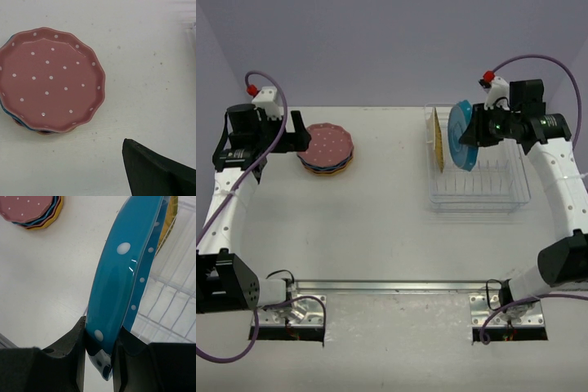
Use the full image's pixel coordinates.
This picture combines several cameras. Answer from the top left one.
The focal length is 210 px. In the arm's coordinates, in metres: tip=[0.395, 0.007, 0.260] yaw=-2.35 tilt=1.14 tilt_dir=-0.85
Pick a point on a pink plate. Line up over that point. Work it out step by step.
Pink plate: at (49, 79)
Where the gripper would land: (43, 162)
Gap right in the picture ≈ 0.004 m
Gap up in the picture ≈ 0.139 m
Picture right, in the arm's axes = (cos(yaw), sin(yaw)) = (cos(-2.35), sin(-2.35)) = (-0.703, -0.711)
Picture up, in the arm's axes = (-sin(yaw), cos(yaw)) = (0.711, -0.703)
Move = gap right × picture right + gap up × picture up = 0.004 × (-0.703, -0.711) + 0.139 × (0.711, -0.703) = (0.096, -0.101) m
Goal = tip + move = (0.395, 0.007) + (0.096, -0.101) = (0.491, -0.094) m
Distance to move = √(0.096² + (-0.101)²) = 0.139 m
Already lined up (within 0.02 m)? 0.139 ≥ 0.02, so no
